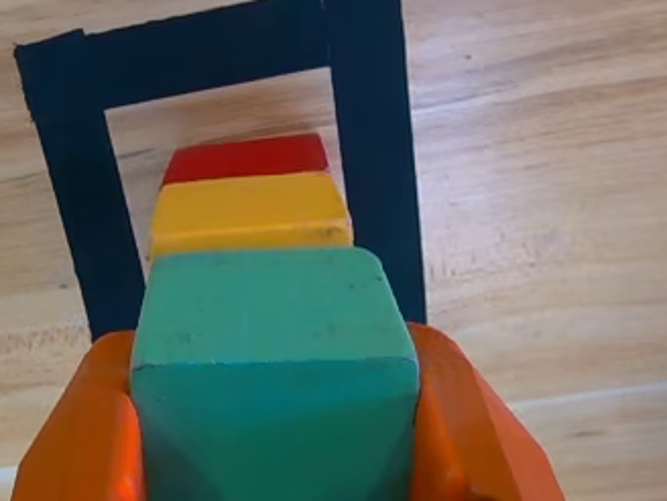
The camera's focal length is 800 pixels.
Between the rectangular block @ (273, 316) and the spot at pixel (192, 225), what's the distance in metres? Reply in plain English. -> I get 0.037 metres.
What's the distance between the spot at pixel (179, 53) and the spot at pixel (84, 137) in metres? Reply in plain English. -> Somewhere around 0.035 metres.
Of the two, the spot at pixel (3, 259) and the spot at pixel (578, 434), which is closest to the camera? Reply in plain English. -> The spot at pixel (3, 259), I think.
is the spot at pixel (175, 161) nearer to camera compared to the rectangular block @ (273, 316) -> No
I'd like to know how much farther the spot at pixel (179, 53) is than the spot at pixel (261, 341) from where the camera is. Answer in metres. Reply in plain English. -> Around 0.098 metres deeper.
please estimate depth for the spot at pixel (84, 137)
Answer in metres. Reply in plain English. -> It's 0.219 metres away.
